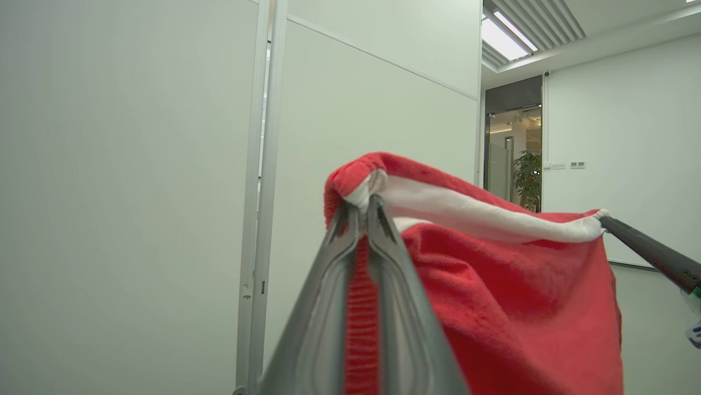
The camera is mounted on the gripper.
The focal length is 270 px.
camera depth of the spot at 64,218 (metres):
0.476
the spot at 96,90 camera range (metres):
0.494
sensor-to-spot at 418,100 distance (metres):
1.095
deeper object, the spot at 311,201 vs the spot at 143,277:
spot at 311,201
